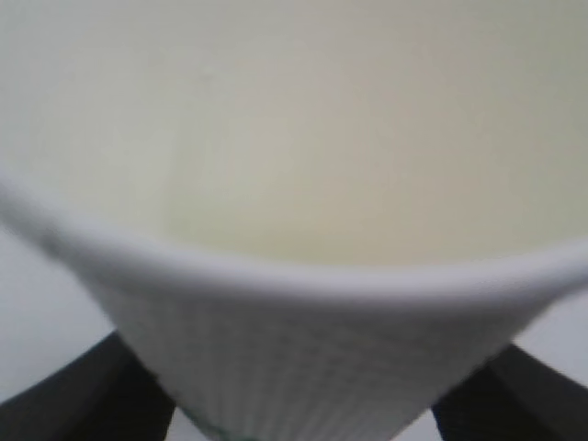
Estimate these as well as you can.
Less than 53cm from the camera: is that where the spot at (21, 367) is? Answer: Yes.
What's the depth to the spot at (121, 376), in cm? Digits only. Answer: 8.2
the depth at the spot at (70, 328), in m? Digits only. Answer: 0.255
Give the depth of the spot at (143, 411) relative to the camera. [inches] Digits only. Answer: 3.6
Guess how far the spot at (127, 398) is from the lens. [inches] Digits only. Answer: 3.3
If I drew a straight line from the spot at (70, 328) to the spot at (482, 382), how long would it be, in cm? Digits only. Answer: 23.7
